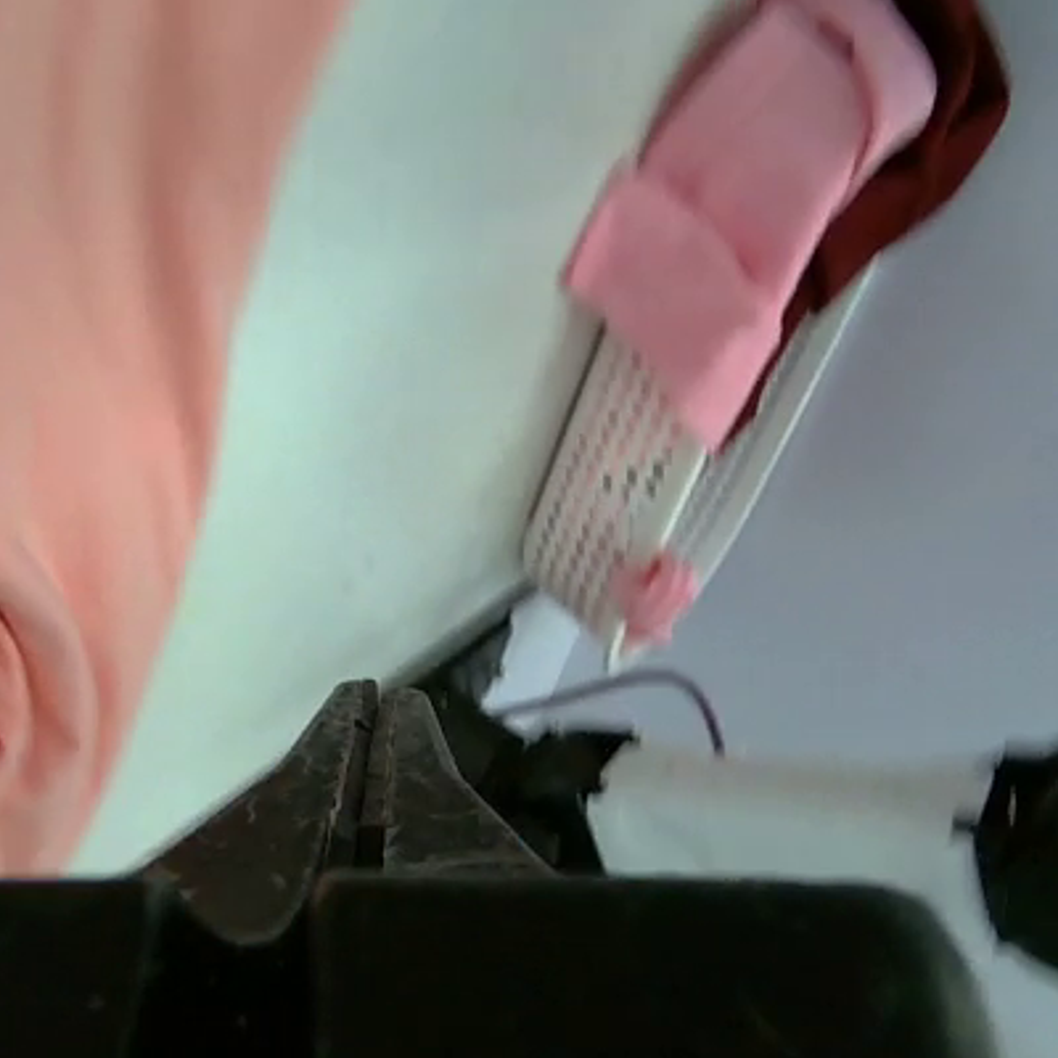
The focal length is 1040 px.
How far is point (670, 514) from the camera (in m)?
0.558
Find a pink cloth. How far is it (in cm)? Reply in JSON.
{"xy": [694, 249], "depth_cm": 48.4}
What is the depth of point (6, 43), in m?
0.200
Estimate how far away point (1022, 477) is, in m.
0.681
